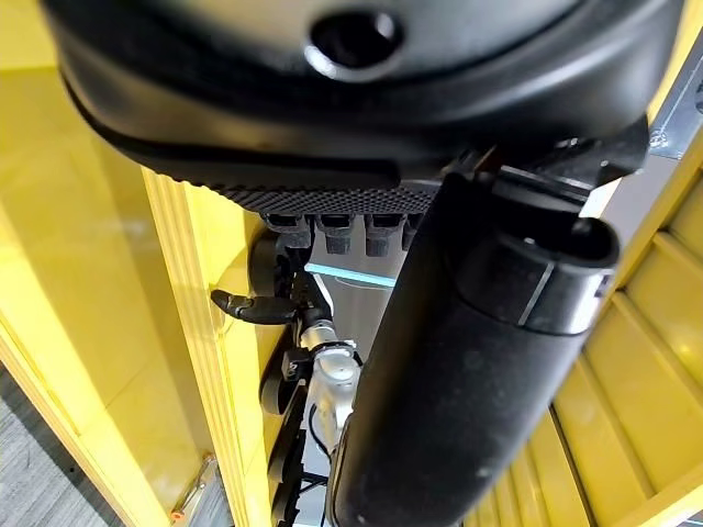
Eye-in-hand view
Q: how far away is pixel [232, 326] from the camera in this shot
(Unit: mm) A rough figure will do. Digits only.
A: 491
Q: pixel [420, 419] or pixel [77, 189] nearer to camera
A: pixel [420, 419]
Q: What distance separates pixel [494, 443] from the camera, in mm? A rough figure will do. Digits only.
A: 67
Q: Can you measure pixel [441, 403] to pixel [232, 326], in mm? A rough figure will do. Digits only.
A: 477
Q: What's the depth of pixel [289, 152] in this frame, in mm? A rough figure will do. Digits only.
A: 54
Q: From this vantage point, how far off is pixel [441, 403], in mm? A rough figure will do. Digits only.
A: 67
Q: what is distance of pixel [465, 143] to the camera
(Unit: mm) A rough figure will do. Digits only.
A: 50
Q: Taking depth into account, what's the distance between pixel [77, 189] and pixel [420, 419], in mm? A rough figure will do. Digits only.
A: 745
